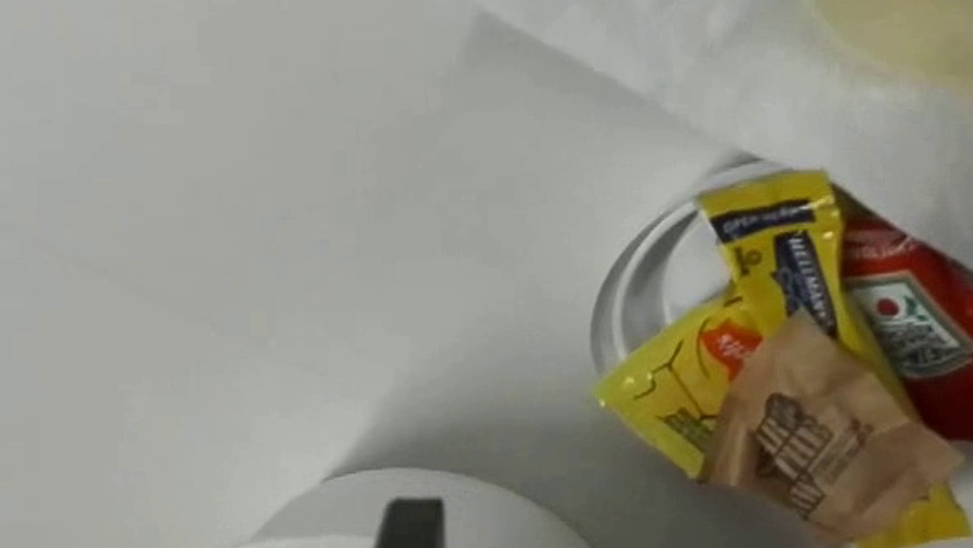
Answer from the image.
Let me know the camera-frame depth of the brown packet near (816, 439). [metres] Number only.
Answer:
0.271
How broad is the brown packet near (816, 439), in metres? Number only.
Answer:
0.049
